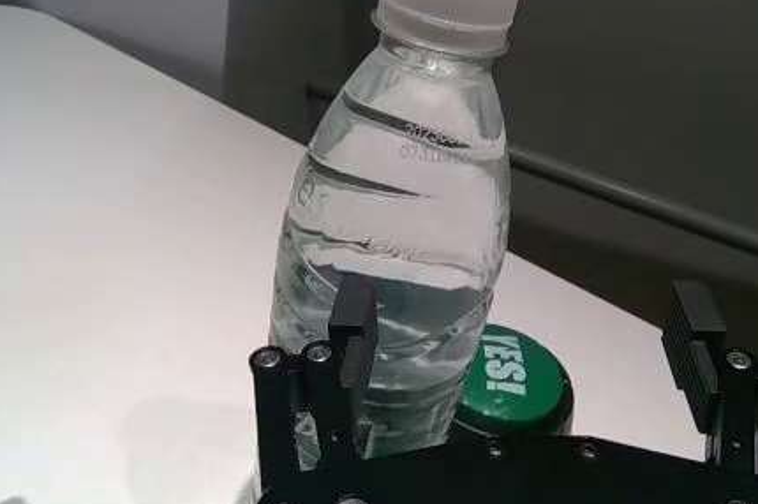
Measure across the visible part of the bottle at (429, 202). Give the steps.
Real size ~ 5.8 cm
Edges: (300, 167), (507, 224)
Size in the image = sqrt((507 - 300)**2 + (224 - 167)**2) = 215 px
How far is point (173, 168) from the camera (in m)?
0.486
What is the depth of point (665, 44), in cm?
84.9
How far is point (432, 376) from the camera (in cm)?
19.5
